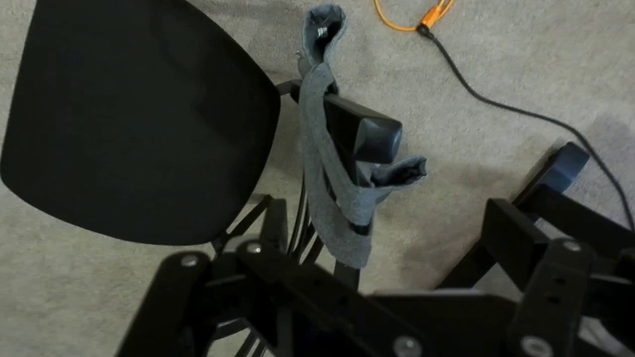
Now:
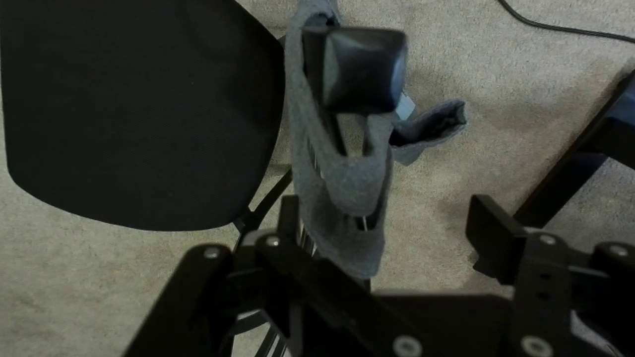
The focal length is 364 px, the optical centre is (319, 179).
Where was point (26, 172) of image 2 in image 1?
[19, 174]
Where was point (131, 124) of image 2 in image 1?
[134, 142]
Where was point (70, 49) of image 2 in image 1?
[91, 70]
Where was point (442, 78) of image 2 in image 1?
[408, 134]
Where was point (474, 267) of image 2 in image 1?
hidden
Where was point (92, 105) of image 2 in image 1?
[101, 121]
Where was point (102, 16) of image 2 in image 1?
[128, 46]
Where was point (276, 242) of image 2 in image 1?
on the gripper
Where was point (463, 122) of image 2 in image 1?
[424, 174]
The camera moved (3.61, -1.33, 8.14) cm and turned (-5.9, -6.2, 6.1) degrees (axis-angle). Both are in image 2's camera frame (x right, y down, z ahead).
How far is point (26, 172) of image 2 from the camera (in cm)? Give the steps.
In image 1: (19, 174)
Lens distortion: small
Corrected for the turn = (19, 174) rotated by (5.9, 6.2, -6.1) degrees = (78, 166)
Disparity in x = 78 - 26 = 52 px
Pixels from centre = 78 - 319 = -241 px
Depth = (focal length · move right - pixels from centre · move ahead) / disparity = (364 · 3.61 - (-241) · 8.14) / 52 = (1314.04 - (-1961.74)) / 52 = 3275.78 / 52 = 63.0 cm
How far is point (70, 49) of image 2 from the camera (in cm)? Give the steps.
In image 1: (91, 70)
Lens distortion: small
Corrected for the turn = (91, 70) rotated by (5.9, 6.2, -6.1) degrees = (125, 58)
Disparity in x = 125 - 70 = 55 px
Pixels from centre = 125 - 319 = -194 px
Depth = (focal length · move right - pixels from centre · move ahead) / disparity = (364 · 3.61 - (-194) · 8.14) / 55 = (1314.04 - (-1579.16)) / 55 = 2893.2 / 55 = 52.6 cm
